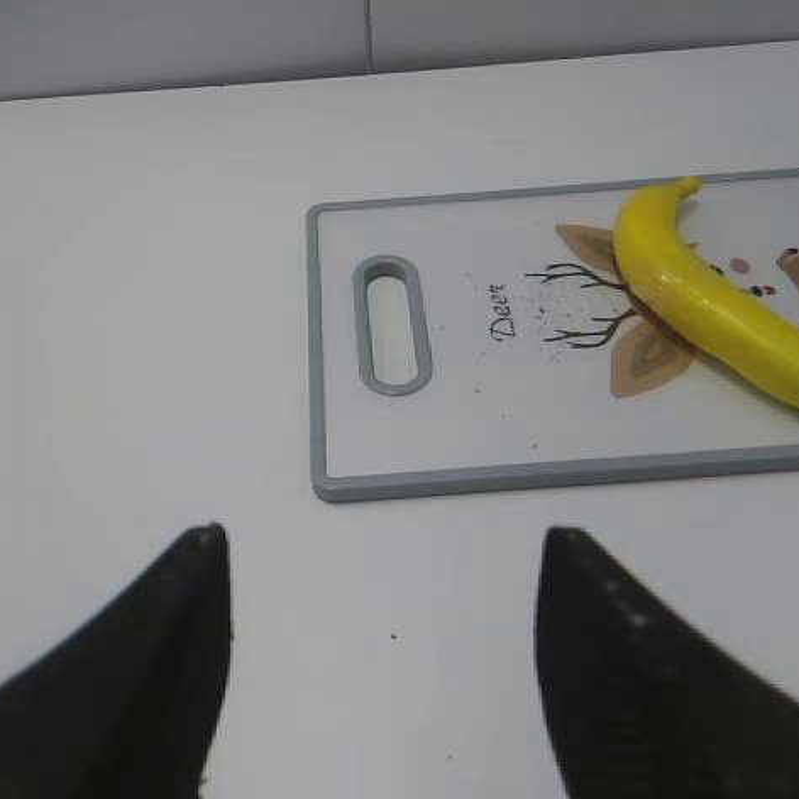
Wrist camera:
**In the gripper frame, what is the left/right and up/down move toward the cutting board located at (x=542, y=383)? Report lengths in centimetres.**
right by 8.9 cm, down by 9.2 cm

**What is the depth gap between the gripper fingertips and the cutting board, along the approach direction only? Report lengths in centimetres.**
31.5 cm

